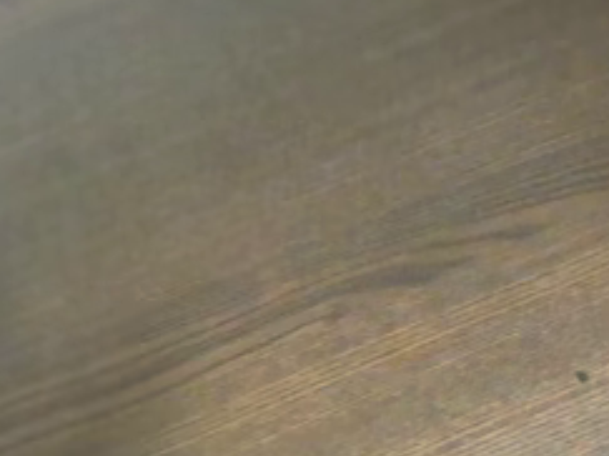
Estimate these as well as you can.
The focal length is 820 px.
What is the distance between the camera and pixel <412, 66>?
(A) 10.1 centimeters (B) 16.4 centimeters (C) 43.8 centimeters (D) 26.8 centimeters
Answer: (C) 43.8 centimeters
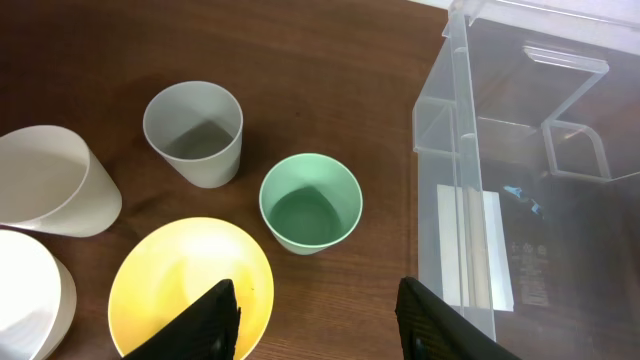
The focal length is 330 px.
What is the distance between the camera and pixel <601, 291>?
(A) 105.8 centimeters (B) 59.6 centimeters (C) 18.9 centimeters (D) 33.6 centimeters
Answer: (D) 33.6 centimeters
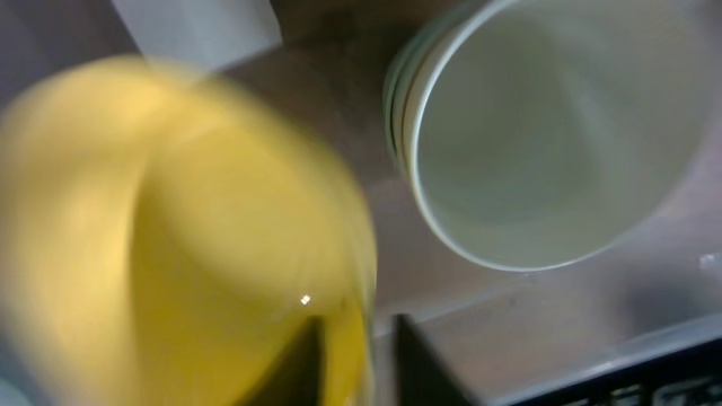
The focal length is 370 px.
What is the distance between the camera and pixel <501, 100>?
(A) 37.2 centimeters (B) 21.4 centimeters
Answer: (B) 21.4 centimeters
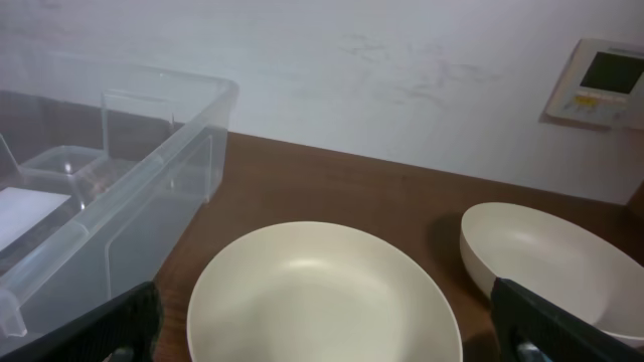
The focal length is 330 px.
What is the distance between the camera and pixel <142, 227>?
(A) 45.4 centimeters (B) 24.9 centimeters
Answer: (B) 24.9 centimeters
